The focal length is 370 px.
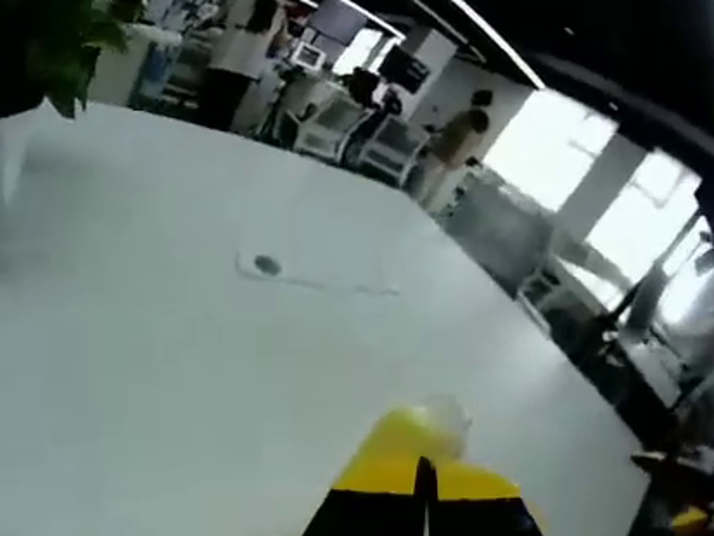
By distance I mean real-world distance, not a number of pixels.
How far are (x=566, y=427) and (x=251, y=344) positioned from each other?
520 millimetres

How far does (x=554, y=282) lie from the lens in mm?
2100

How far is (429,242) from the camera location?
936mm

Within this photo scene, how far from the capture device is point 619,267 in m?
3.554

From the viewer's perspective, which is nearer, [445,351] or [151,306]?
[151,306]

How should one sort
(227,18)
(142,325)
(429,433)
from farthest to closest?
(227,18) > (142,325) > (429,433)

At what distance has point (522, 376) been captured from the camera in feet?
1.948

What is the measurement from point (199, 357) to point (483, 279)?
0.774m

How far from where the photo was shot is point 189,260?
1.403ft

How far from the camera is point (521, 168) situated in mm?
4766

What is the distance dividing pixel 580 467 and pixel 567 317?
69.41 inches

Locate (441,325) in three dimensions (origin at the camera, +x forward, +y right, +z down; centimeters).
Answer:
(60.7, 14.3, 9.9)

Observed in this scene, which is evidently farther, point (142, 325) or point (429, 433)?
point (142, 325)

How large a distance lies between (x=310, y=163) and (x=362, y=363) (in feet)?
2.341

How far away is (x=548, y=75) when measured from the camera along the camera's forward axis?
4.393m

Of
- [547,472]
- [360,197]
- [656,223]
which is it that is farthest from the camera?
[656,223]

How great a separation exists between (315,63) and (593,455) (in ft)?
11.226

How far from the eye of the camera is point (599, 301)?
1.772 m

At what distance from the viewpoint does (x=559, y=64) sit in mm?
3564

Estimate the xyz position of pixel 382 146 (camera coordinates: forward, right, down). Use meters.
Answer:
(3.066, 0.198, -1.057)

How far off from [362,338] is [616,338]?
2.301ft

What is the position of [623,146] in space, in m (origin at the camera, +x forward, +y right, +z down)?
(3.651, 3.358, -1.670)

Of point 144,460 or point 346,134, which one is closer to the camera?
point 144,460
